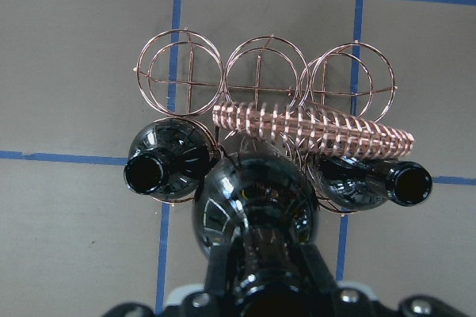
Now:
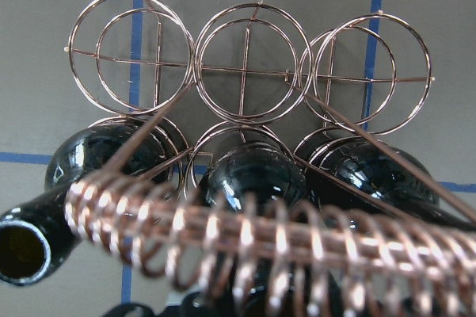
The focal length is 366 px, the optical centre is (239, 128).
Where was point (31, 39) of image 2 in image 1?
[92, 65]
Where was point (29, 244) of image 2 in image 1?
[151, 171]
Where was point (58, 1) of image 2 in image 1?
[113, 37]
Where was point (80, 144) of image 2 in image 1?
[150, 133]
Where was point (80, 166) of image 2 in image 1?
[153, 145]
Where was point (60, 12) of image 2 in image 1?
[115, 45]
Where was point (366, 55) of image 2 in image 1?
[351, 74]
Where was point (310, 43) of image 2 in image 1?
[307, 64]
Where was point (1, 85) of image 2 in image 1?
[67, 102]
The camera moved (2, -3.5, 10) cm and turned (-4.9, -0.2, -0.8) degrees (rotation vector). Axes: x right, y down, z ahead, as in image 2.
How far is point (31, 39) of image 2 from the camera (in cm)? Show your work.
Match in image 1: (92, 65)
Lens distortion: small
Corrected for the turn = (92, 65) rotated by (4.9, 0.2, 0.8) degrees = (92, 30)
Parallax in x = 92 - 31 = 61 px
Pixels from centre = 92 - 239 = -147 px
Depth = (focal length · move right - pixels from centre · move ahead) / parallax = (366 · 2 - (-147) · 10) / 61 = (732 - (-1470)) / 61 = 2202 / 61 = 36.1 cm
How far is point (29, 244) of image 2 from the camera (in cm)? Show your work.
Match in image 1: (151, 171)
Lens distortion: small
Corrected for the turn = (151, 171) rotated by (4.9, 0.2, 0.8) degrees = (153, 138)
Parallax in x = 153 - 29 = 124 px
Pixels from centre = 153 - 239 = -86 px
Depth = (focal length · move right - pixels from centre · move ahead) / parallax = (366 · 2 - (-86) · 10) / 124 = (732 - (-860)) / 124 = 1592 / 124 = 12.8 cm
